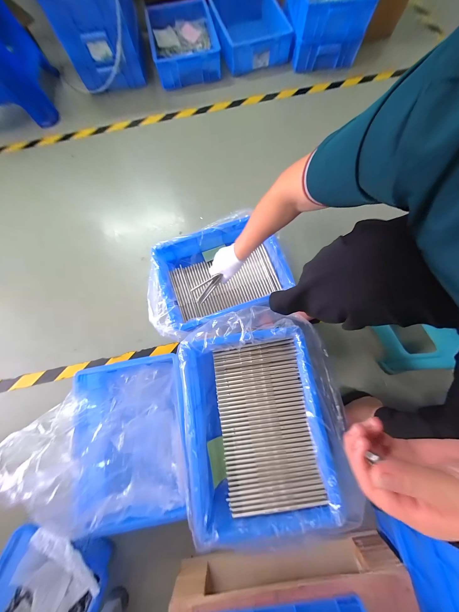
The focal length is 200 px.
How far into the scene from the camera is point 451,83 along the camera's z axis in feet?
0.448

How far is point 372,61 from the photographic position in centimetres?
99.3

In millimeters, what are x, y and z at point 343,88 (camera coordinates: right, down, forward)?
(535, -1025, 954)

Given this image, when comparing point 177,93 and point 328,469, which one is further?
point 177,93

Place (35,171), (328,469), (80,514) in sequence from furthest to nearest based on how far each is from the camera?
(35,171) > (80,514) > (328,469)

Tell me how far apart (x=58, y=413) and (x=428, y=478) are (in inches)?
29.24

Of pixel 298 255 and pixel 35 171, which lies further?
pixel 35 171

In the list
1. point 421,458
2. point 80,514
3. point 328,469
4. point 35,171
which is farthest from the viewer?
point 35,171

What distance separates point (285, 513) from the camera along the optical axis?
0.434 m

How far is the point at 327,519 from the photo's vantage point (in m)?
0.416

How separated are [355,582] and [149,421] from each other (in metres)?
0.613

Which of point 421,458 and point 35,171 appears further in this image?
point 35,171

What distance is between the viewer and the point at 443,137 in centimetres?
15.1

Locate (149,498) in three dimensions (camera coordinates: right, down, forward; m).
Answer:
(-0.213, 0.515, 0.542)

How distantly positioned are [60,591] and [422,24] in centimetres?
258.3

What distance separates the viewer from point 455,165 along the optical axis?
0.525 feet

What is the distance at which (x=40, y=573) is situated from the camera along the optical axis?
51.0 cm

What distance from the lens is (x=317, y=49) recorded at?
0.858 m

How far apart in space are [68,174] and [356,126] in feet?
4.230

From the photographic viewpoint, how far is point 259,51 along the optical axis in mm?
909

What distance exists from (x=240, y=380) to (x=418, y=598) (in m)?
0.597

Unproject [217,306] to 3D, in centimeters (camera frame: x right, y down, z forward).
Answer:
(-4.2, 0.1, 71.1)

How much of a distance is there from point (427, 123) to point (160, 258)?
0.654 m
